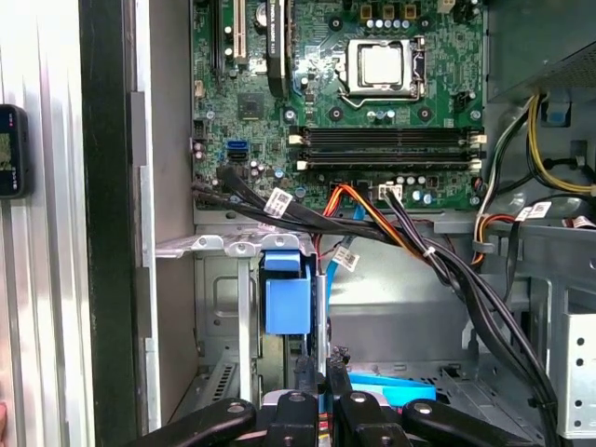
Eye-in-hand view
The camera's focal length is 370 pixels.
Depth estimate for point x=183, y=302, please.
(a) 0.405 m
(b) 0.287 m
b
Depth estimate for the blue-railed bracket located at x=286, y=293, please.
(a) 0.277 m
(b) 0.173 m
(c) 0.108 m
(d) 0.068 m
b
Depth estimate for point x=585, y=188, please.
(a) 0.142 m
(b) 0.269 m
b
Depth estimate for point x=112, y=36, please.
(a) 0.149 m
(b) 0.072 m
a
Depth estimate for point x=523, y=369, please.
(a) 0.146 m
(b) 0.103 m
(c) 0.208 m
c
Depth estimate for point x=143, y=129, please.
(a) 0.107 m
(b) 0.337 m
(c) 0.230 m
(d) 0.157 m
d
